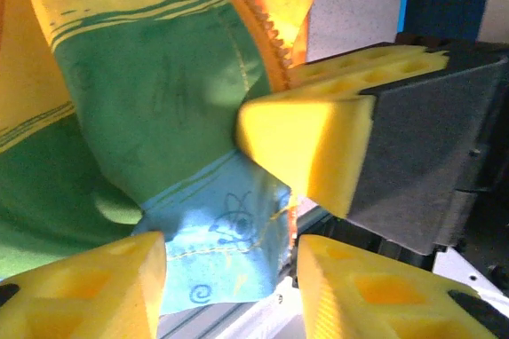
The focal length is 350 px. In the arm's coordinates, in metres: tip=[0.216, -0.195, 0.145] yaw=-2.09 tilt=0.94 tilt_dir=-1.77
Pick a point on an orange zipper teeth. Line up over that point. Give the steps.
Orange zipper teeth: at (276, 70)
Spot straight below the gripper: (192, 235)
Gap right in the image ≈ 0.030 m
Gap up in the image ≈ 0.047 m
Image right, in the arm's axes = (cos(yaw), sin(yaw)) = (cos(-2.09), sin(-2.09)) = (-0.496, -0.868)
Image up, in the arm's axes = (-sin(yaw), cos(yaw)) = (0.868, -0.496)
Move = gap right × image right + gap up × image up = 0.030 × (-0.496, -0.868) + 0.047 × (0.868, -0.496) = (0.026, -0.049) m
Goal = tip + move = (0.216, -0.195) + (0.026, -0.049) = (0.242, -0.244) m
Length of the move = √(0.026² + (-0.049)²) = 0.055 m
Already lined up (within 0.02 m)? 0.055 ≥ 0.02, so no
